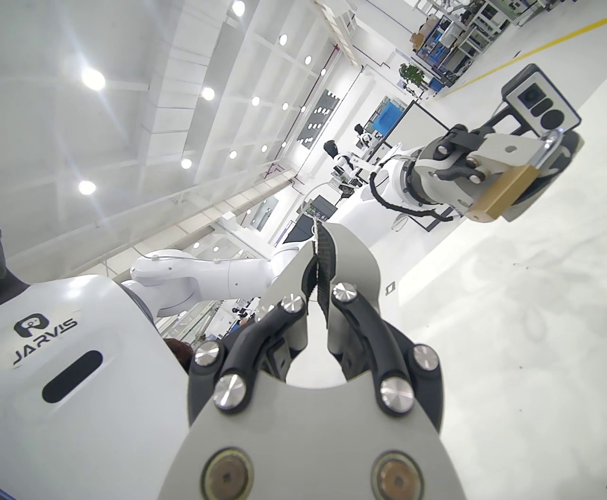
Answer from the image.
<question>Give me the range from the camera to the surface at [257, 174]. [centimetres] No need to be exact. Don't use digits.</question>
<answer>Six hundred twenty-one centimetres.</answer>
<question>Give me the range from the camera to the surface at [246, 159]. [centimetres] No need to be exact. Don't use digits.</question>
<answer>Five hundred fifty-eight centimetres.</answer>
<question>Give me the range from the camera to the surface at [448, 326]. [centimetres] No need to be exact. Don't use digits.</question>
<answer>Thirty-six centimetres.</answer>
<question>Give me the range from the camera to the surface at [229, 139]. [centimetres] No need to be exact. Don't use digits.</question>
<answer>Four hundred sixty-six centimetres.</answer>
